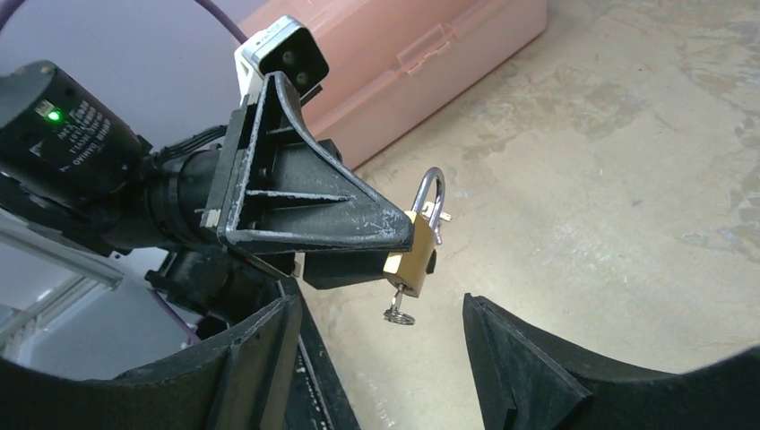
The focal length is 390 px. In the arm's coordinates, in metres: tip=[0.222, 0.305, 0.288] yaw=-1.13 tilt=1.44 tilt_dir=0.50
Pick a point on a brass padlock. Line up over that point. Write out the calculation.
Brass padlock: pixel (407, 268)
Going straight down, the gripper lands at: (510, 405)
Error right in the picture ~ 0.001 m
Error up in the picture ~ 0.019 m
Picture right, in the arm's axes = (cos(yaw), sin(yaw)) = (cos(-1.13), sin(-1.13)) = (0.427, -0.904)
Picture up, in the arm's axes = (-sin(yaw), cos(yaw)) = (0.904, 0.427)
Move = error right * picture right + error up * picture up = 0.001 * (0.427, -0.904) + 0.019 * (0.904, 0.427) = (0.018, 0.007) m
Target = tip + move = (0.222, 0.305) + (0.018, 0.007) = (0.240, 0.312) m
Distance to move = sqrt(0.018**2 + 0.007**2) = 0.019 m
Already lined up (within 0.02 m)? 0.019 < 0.02, so yes
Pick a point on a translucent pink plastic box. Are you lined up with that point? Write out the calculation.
Translucent pink plastic box: pixel (410, 49)
Going straight down, the gripper lands at: (510, 405)
Error right in the picture ~ -0.031 m
Error up in the picture ~ 0.394 m
Picture right, in the arm's axes = (cos(yaw), sin(yaw)) = (cos(-1.13), sin(-1.13)) = (0.427, -0.904)
Picture up, in the arm's axes = (-sin(yaw), cos(yaw)) = (0.904, 0.427)
Move = error right * picture right + error up * picture up = -0.031 * (0.427, -0.904) + 0.394 * (0.904, 0.427) = (0.343, 0.196) m
Target = tip + move = (0.222, 0.305) + (0.343, 0.196) = (0.565, 0.501) m
Distance to move = sqrt(0.343**2 + 0.196**2) = 0.395 m
Lined up (within 0.02 m)? 0.395 >= 0.02, so no
